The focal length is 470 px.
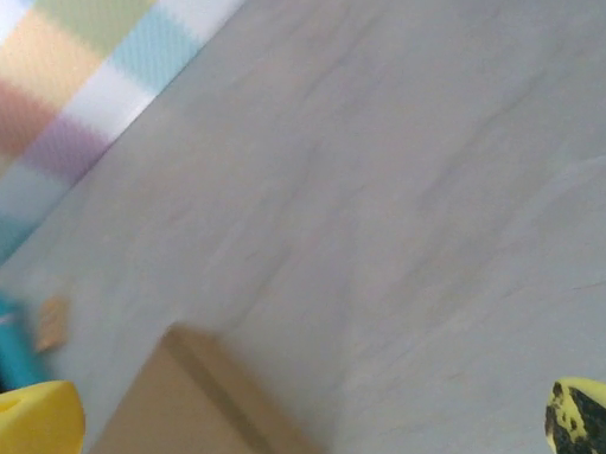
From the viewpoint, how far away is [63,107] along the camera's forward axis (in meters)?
0.56

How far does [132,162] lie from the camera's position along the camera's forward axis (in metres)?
0.56

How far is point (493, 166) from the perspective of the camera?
1.075 ft

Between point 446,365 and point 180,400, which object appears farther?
point 180,400

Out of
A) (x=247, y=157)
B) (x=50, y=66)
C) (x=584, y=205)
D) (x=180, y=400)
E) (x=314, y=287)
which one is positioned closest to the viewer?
(x=584, y=205)

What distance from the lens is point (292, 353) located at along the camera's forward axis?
0.36 m

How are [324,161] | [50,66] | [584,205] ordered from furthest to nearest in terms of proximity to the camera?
[50,66] → [324,161] → [584,205]

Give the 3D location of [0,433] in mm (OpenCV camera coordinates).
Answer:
(-47, 32, 71)

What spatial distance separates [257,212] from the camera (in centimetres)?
42.8

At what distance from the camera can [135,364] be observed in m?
0.45

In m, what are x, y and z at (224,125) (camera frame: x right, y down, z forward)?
(-0.083, -0.108, 0.493)

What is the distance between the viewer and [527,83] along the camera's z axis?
0.33 m

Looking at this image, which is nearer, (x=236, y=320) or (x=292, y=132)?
(x=236, y=320)

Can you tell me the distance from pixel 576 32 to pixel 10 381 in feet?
2.05

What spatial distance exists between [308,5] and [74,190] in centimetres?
37.5

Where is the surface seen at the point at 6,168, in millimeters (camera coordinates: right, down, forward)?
(-370, -72, 579)

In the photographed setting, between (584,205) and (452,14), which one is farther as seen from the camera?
(452,14)

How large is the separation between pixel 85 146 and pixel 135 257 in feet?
0.66

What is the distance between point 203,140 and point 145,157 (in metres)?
0.09

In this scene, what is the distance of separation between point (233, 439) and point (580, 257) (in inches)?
9.70

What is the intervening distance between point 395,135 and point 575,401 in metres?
0.31

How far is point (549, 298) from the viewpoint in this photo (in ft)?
0.93

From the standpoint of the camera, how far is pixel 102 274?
0.52m
